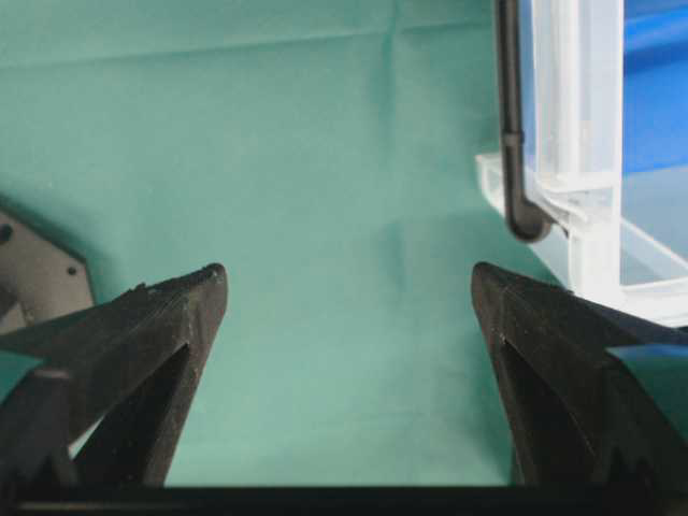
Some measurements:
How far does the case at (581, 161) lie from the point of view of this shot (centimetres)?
23.6 cm.

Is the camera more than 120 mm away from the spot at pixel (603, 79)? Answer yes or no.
Yes.

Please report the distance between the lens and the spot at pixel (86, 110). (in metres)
0.371 m.

